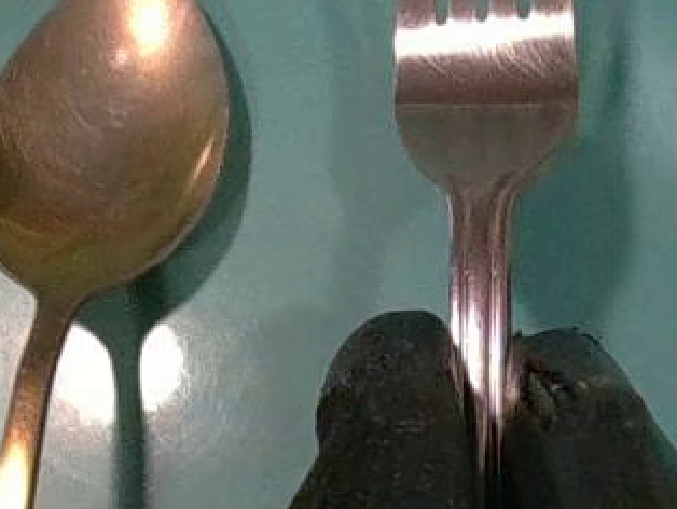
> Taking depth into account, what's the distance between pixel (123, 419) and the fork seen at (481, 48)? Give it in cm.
6.4 cm
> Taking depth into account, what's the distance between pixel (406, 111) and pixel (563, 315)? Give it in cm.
3.2 cm
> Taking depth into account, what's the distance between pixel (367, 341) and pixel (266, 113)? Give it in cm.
5.6 cm
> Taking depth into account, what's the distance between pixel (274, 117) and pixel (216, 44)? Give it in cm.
1.5 cm
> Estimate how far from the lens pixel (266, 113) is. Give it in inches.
5.0 in
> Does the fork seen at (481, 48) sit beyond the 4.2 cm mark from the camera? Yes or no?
Yes
